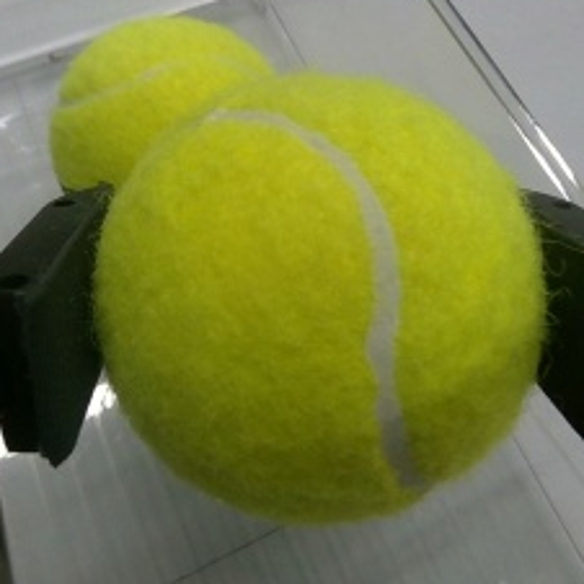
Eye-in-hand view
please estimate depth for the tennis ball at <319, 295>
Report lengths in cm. 7.1 centimeters.
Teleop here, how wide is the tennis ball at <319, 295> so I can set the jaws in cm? 6.7 centimeters.
